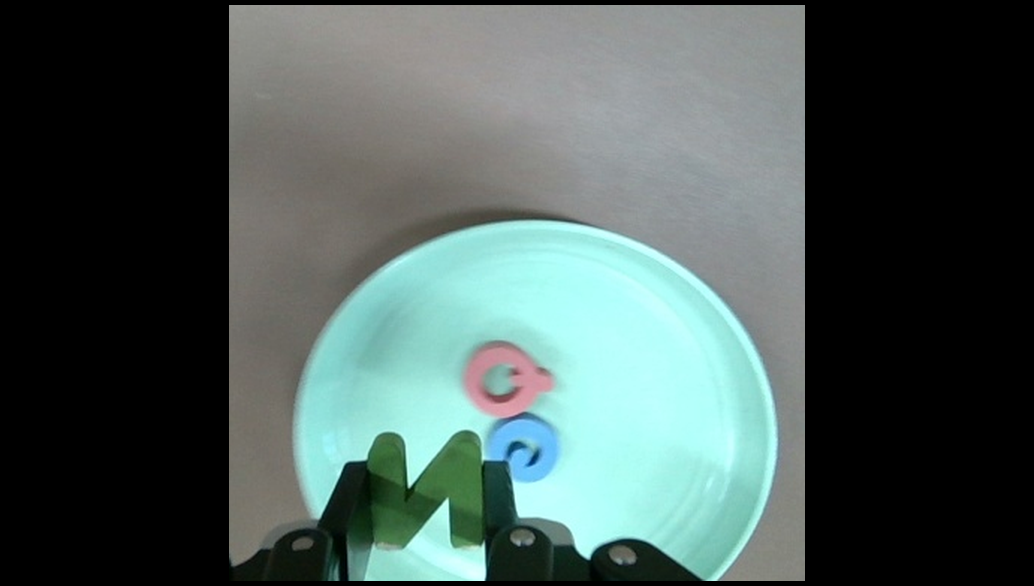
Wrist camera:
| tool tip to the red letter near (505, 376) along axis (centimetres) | 9.3 |
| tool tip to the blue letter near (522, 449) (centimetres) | 10.0 |
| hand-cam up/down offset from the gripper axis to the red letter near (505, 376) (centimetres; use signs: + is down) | -0.7 |
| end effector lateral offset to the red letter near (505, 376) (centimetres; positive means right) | 3.0 |
